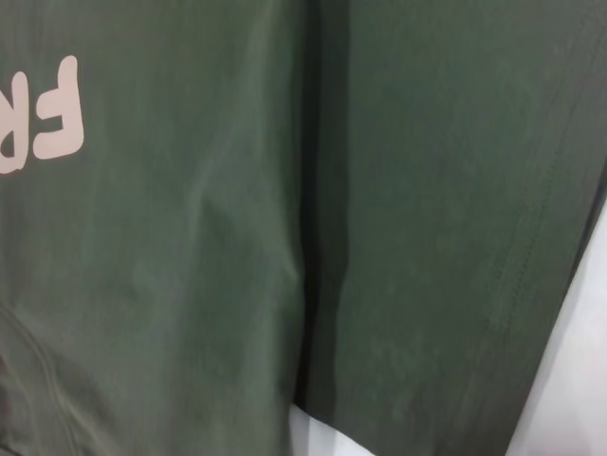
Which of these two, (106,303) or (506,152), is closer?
(506,152)

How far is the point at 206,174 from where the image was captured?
237mm

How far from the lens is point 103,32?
0.883 feet

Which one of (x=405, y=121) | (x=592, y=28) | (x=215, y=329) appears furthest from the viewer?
(x=215, y=329)

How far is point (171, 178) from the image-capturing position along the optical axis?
0.814ft

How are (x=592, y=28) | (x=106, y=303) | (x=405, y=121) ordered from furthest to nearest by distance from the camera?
1. (x=106, y=303)
2. (x=405, y=121)
3. (x=592, y=28)

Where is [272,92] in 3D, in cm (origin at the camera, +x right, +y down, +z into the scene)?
(-1.3, -5.0, 21.1)

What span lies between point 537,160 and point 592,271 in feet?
0.12

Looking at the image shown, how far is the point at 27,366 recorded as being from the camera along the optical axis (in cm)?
29.0

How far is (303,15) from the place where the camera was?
20.9 centimetres

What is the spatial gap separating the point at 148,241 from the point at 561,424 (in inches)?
6.90

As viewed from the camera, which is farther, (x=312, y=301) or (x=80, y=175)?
(x=80, y=175)

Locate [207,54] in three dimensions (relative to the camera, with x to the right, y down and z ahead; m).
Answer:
(-0.042, -0.073, 0.241)

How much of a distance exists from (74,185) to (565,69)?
0.711 ft

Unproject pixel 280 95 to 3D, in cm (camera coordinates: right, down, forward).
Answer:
(-1.0, -4.9, 20.9)

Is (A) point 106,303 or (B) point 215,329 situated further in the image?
(A) point 106,303

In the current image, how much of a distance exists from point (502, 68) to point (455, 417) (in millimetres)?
115

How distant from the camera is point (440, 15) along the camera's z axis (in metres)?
0.20

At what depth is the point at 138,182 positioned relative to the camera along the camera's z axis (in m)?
0.26

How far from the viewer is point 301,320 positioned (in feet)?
0.69

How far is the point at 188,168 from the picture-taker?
24.4cm

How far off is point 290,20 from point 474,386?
14.1 centimetres

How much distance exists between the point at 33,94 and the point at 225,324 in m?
0.16
